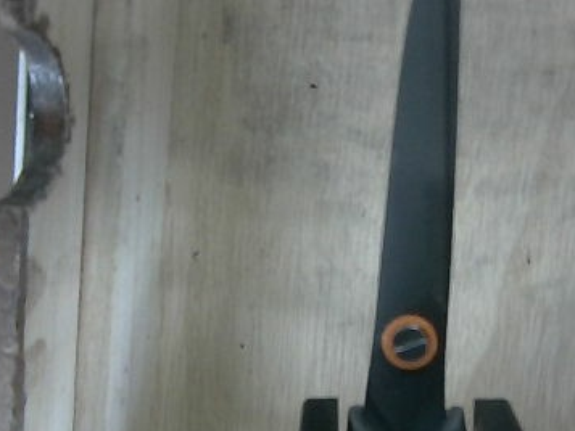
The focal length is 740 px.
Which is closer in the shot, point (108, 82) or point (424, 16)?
point (424, 16)

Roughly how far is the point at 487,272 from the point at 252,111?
0.087 m

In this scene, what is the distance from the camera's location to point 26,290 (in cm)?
17.9

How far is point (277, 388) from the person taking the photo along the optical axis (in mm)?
233

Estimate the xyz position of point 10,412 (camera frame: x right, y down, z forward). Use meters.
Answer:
(-0.065, 0.046, 0.179)

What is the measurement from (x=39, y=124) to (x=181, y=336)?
0.084 metres

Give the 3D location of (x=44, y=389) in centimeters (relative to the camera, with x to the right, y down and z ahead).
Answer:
(-5.9, 4.3, 18.7)

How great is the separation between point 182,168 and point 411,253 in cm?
11.1

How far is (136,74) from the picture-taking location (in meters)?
0.208

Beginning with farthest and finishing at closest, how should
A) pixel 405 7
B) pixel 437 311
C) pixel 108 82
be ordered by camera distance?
pixel 405 7
pixel 108 82
pixel 437 311

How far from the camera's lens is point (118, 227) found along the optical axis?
0.210 meters

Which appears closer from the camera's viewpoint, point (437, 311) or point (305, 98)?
point (437, 311)

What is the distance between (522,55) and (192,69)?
3.88 inches

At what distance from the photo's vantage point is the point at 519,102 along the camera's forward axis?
0.707 ft

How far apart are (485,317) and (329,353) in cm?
4.9

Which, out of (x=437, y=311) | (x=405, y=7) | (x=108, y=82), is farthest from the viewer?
(x=405, y=7)

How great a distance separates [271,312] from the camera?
0.764ft

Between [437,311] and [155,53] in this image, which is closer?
[437,311]

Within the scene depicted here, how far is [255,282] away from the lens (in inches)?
9.19

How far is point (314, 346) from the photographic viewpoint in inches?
9.09

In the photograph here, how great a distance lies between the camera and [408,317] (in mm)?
137

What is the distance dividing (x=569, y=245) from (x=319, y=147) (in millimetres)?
81

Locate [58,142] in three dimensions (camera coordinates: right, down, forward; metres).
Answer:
(-0.055, -0.018, 0.187)
